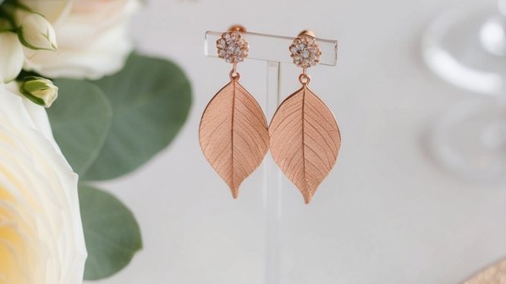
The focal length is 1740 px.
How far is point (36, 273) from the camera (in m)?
0.467
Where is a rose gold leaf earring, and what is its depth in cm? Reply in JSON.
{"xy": [233, 119], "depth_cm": 48.3}
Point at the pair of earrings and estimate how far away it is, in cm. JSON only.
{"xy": [285, 132], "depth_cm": 48.0}
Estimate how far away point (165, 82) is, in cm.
56.6
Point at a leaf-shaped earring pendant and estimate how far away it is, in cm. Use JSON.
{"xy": [304, 127], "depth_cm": 47.8}
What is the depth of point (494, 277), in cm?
51.7
